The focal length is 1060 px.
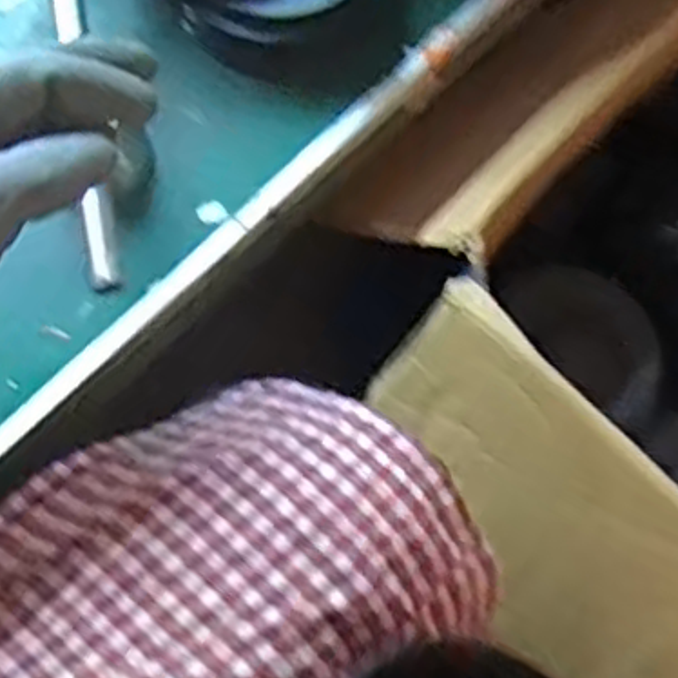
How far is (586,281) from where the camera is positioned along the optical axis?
739 mm

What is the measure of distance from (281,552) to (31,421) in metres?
0.184

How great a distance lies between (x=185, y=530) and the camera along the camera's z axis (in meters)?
0.412

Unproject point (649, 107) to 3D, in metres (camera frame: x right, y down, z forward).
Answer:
(0.234, -0.175, 0.806)

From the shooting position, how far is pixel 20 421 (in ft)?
1.732

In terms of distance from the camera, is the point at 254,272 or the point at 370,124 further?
the point at 254,272

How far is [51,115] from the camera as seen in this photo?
383 mm

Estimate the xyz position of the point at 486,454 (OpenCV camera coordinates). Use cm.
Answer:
(8.3, 6.5, 61.7)

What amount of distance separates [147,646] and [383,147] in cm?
45.4

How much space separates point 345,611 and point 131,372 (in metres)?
0.339

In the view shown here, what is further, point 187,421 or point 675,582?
point 675,582

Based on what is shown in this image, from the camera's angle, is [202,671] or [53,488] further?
[53,488]

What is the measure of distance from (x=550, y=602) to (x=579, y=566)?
0.102 feet

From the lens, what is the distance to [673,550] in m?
0.560

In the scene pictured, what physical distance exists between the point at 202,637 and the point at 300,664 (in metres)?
0.037

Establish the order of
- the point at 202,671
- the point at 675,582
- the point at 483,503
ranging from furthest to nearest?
1. the point at 483,503
2. the point at 675,582
3. the point at 202,671

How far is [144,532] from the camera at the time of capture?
1.354 feet

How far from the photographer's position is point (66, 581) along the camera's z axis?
40.7cm

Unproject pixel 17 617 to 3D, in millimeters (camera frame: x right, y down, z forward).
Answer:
(-122, 106, 405)

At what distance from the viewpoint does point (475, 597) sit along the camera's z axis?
452mm

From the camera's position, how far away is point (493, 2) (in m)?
0.626

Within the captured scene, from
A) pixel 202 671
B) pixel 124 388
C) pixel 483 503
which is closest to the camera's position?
pixel 202 671
